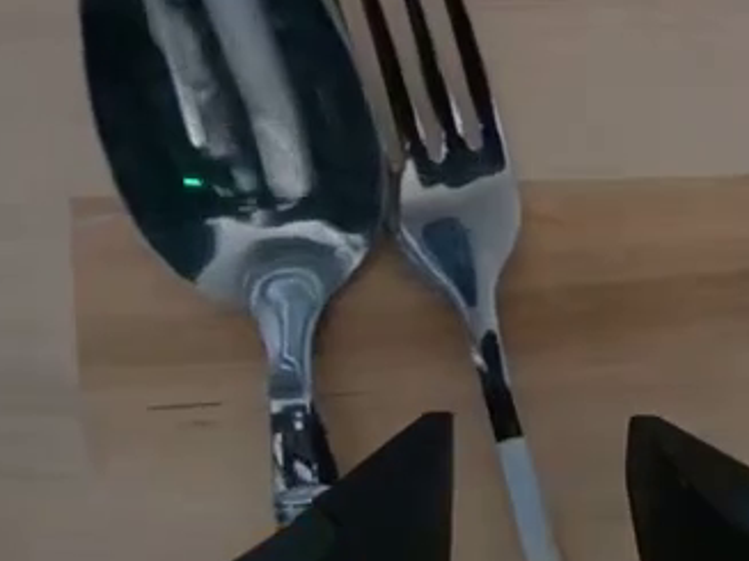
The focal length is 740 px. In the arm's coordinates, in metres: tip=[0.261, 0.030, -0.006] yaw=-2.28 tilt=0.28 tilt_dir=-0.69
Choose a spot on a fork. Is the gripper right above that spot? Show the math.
Fork: at (459, 223)
Where the gripper would land: (548, 445)
Error right in the picture ≈ -0.013 m
Error up in the picture ≈ 0.034 m
Picture right, in the arm's axes = (cos(yaw), sin(yaw)) = (cos(-2.28), sin(-2.28)) = (-0.651, -0.759)
Picture up, in the arm's axes = (-sin(yaw), cos(yaw)) = (0.759, -0.651)
Move = error right × picture right + error up × picture up = -0.013 × (-0.651, -0.759) + 0.034 × (0.759, -0.651) = (0.034, -0.012) m
New position = tip + move = (0.261, 0.030) + (0.034, -0.012) = (0.295, 0.018) m
Length of the move = √(0.034² + (-0.012)²) = 0.036 m
Lined up (within 0.02 m)? 0.036 ≥ 0.02, so no
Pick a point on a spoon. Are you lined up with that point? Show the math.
Spoon: at (234, 122)
Where the gripper would land: (548, 445)
Error right in the picture ≈ -0.043 m
Error up in the picture ≈ 0.047 m
Picture right, in the arm's axes = (cos(yaw), sin(yaw)) = (cos(-2.28), sin(-2.28)) = (-0.651, -0.759)
Picture up, in the arm's axes = (-sin(yaw), cos(yaw)) = (0.759, -0.651)
Move = error right × picture right + error up × picture up = -0.043 × (-0.651, -0.759) + 0.047 × (0.759, -0.651) = (0.064, 0.002) m
New position = tip + move = (0.261, 0.030) + (0.064, 0.002) = (0.325, 0.032) m
Length of the move = √(0.064² + 0.002²) = 0.064 m
Lined up (within 0.02 m)? 0.064 ≥ 0.02, so no
